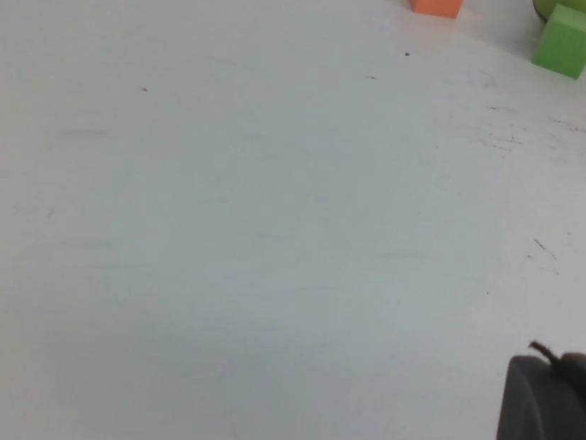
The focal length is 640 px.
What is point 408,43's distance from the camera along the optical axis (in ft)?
1.47

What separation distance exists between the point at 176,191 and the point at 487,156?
6.99 inches

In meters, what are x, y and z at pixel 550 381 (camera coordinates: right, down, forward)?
(0.041, 0.026, 0.102)

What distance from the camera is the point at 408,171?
33.9cm

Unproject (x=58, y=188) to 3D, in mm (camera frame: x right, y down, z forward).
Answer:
(-102, -14, 282)

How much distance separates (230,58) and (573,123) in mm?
220

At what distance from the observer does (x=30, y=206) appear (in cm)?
27.1

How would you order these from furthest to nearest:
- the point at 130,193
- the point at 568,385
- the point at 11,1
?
the point at 11,1
the point at 130,193
the point at 568,385

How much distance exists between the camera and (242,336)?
242 mm

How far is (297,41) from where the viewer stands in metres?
0.42

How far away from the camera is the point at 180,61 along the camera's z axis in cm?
37.5

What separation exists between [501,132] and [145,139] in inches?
8.20

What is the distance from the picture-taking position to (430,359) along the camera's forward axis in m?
0.25

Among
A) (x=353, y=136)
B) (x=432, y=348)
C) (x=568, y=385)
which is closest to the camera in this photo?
(x=568, y=385)

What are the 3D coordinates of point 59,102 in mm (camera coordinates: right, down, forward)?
(-116, -58, 326)

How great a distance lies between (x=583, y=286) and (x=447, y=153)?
10.3 cm

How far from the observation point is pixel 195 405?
21.8cm

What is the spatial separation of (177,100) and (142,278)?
128 millimetres

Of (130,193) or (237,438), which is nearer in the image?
(237,438)

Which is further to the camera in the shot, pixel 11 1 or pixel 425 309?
pixel 11 1

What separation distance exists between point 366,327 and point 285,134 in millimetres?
128

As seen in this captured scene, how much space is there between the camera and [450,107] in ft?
1.30

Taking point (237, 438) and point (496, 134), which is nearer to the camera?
point (237, 438)
